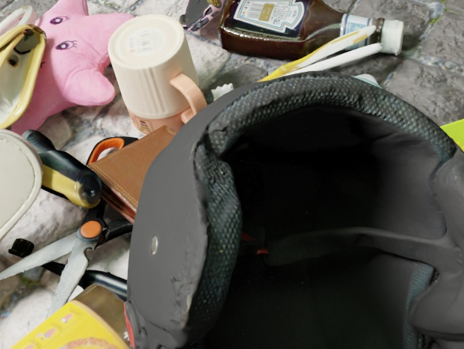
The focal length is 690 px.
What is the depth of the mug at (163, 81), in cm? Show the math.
Edge pixels: (138, 16), (174, 131)
Actual size ≈ 12.3 cm
Apparent size = sqrt((174 - 138)^2 + (131 - 16)^2) = 121 px
Distance = focal length * actual size / apparent size = 690 * 12.3 / 121 = 70.1 cm
